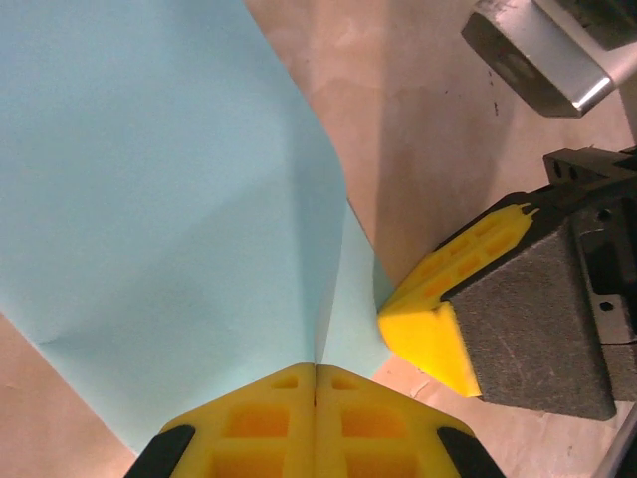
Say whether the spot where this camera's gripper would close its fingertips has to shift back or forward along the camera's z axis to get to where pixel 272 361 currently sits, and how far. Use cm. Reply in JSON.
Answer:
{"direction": "forward", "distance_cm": 3.2}

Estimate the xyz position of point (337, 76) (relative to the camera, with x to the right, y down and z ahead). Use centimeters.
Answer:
(0.9, -5.9, 13.9)

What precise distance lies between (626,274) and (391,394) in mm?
76

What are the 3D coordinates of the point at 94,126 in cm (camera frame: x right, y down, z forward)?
(-5.7, -3.0, 10.1)

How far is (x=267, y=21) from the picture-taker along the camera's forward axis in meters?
0.125

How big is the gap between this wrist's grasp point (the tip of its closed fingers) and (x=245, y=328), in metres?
0.036

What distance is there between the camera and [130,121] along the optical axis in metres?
0.106

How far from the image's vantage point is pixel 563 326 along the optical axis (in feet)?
0.339

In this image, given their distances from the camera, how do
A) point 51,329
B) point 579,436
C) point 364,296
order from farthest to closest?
point 579,436
point 364,296
point 51,329

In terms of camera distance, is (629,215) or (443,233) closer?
(629,215)

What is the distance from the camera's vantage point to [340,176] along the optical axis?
13.9cm

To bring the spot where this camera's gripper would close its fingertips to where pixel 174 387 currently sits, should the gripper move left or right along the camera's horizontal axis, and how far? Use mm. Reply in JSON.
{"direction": "left", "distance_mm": 40}

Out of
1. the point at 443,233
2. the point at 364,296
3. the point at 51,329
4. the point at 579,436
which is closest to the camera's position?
the point at 51,329

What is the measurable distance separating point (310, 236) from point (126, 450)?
3.21 inches

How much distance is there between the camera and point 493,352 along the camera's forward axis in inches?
4.37

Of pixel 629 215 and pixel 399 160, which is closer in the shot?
pixel 629 215

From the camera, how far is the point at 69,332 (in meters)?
0.098

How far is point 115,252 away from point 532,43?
12.1 cm

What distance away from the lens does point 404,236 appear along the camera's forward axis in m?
0.154

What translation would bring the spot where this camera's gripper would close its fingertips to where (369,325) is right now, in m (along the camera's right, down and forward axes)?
(0.021, -0.004, 0.052)

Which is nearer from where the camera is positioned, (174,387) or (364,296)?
(174,387)

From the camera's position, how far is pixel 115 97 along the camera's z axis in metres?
0.104

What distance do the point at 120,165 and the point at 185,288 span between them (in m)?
0.038

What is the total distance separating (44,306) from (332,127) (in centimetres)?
10.1

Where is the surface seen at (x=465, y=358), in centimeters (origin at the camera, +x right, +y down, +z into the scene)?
(4.5, 3.4, 11.4)

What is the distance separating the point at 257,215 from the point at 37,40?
0.071 m

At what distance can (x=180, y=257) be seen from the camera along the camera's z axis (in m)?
0.112
